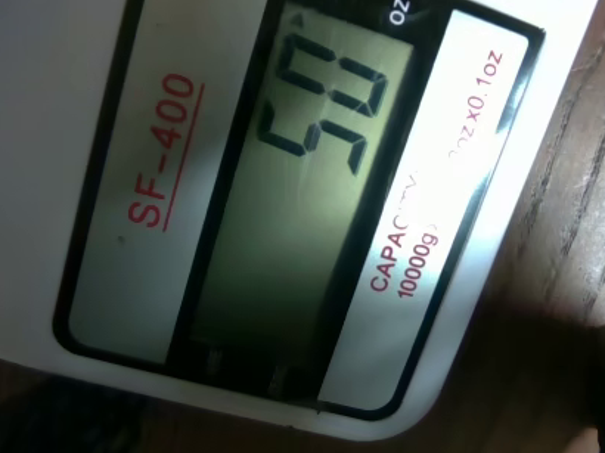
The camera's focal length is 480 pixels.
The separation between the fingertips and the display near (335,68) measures 6 cm.
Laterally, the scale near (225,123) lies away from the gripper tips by 2 cm to the left.
